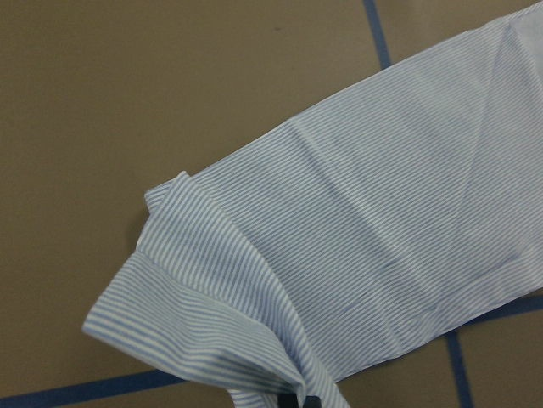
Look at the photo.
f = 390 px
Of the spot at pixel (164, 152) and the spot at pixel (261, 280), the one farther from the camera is the spot at pixel (164, 152).
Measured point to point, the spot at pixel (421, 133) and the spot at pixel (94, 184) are 22 centimetres apart.
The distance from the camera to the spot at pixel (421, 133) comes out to 27 centimetres.
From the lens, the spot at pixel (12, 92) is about 25 centimetres away.
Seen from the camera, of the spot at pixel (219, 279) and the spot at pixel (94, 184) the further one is the spot at pixel (94, 184).
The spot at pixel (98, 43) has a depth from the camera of 27 centimetres.
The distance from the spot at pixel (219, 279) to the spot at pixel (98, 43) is 19 centimetres.
